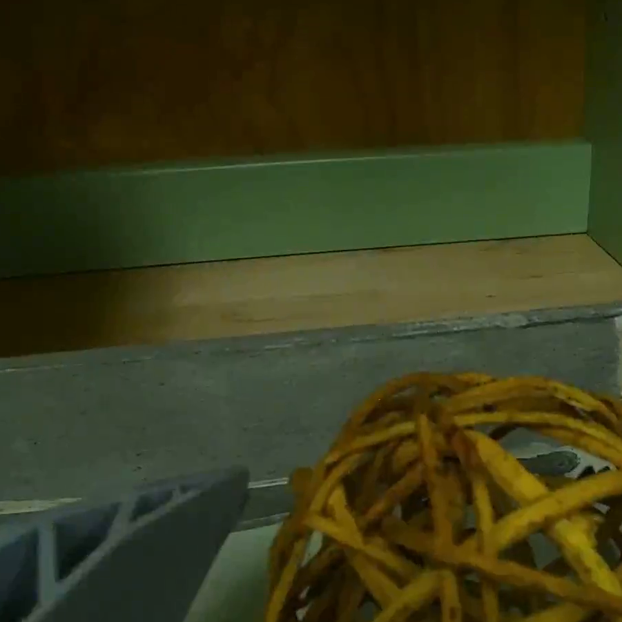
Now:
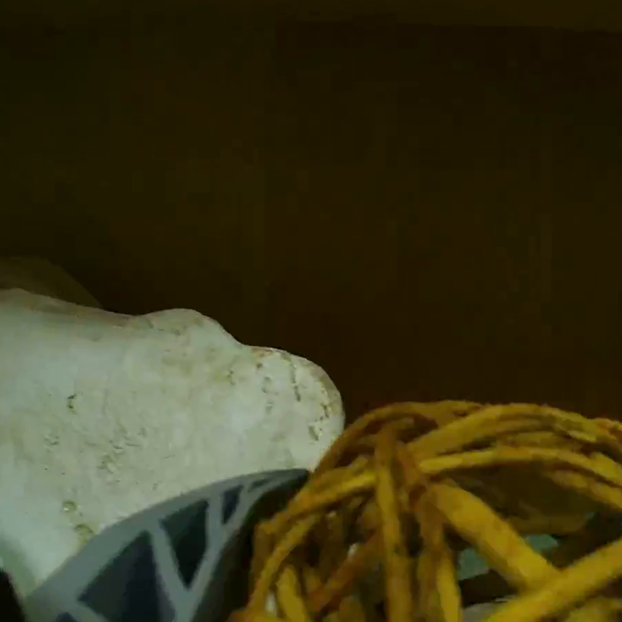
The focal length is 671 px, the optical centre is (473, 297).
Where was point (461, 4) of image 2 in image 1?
out of view
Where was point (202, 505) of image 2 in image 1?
on the gripper
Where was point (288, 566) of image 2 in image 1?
on the gripper
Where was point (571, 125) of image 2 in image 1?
out of view
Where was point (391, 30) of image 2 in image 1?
out of view
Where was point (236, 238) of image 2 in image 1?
out of view
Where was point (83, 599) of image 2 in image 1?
on the gripper
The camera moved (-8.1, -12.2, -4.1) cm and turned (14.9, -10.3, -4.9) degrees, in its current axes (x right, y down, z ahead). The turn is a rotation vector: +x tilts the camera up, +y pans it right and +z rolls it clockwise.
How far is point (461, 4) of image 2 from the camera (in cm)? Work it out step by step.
In image 1: out of view, so can't triangulate
Estimated depth ≈ 30.8 cm
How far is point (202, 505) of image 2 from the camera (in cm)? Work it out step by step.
In image 1: it moves with the camera, so can't triangulate
Estimated depth ≈ 9.3 cm
